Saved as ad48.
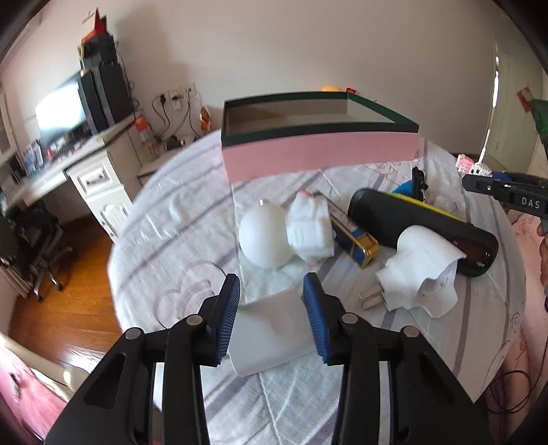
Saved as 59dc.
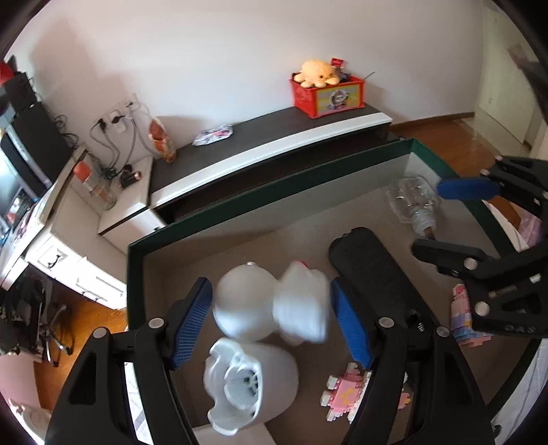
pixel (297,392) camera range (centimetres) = 11.2
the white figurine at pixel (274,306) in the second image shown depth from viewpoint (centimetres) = 9.8
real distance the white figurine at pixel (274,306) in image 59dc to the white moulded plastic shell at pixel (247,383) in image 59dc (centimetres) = 5.7
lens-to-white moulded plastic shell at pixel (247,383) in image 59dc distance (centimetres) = 10.0
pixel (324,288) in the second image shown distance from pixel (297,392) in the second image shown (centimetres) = 8.6
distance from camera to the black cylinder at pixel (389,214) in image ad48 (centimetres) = 14.3
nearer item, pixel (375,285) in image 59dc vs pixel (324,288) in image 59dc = pixel (324,288) in image 59dc
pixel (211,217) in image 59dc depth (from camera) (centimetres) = 15.4
